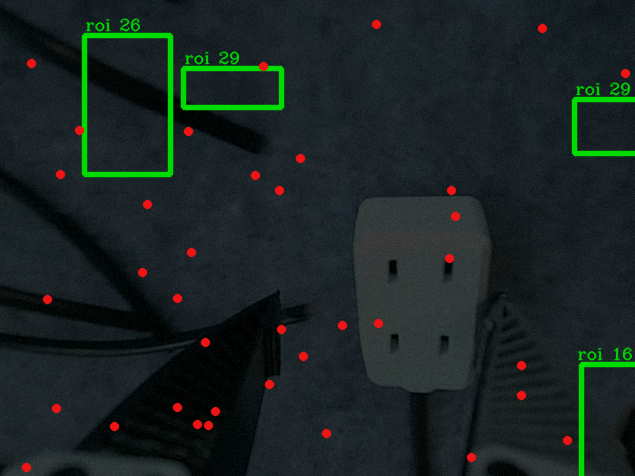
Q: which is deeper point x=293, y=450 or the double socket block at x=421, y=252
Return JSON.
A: {"estimate": "point x=293, y=450"}
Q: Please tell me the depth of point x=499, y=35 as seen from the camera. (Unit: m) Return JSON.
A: {"estimate_m": 0.112}
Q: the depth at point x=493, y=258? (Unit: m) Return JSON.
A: {"estimate_m": 0.134}
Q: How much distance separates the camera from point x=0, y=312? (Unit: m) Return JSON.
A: {"estimate_m": 0.152}
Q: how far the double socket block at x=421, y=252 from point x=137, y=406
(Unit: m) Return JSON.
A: {"estimate_m": 0.064}
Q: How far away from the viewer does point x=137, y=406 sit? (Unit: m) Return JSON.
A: {"estimate_m": 0.089}
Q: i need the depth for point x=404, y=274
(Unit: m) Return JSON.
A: {"estimate_m": 0.116}
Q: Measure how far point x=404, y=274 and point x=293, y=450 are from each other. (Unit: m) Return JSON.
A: {"estimate_m": 0.084}
